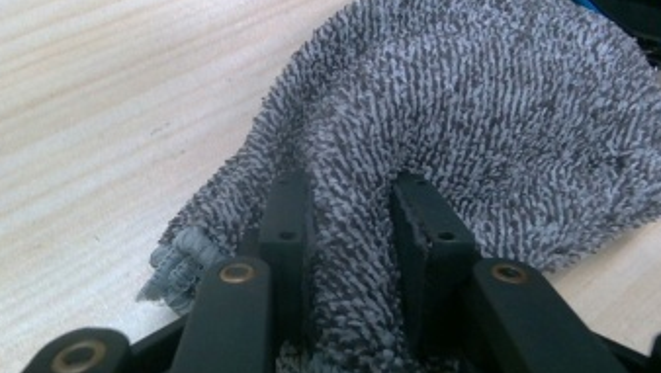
Checking: how far is the cloth at (497,129) from the spot at pixel (292,49), in mm?
~81 mm
Measure the straight-line distance from the spot at pixel (489,239) to the spot at pixel (528,168). In mm, please.
~20 mm
Depth of the cloth at (497,129) from the viewer, in mm?
~99 mm
At what distance from the camera does the spot at pixel (495,47) appear, in mm?
~103 mm
the depth at the spot at pixel (292,49), in mm?
~150 mm
How much distance lies between the spot at pixel (2,110) and the spot at pixel (358,20), point to point, in mm?
~116 mm
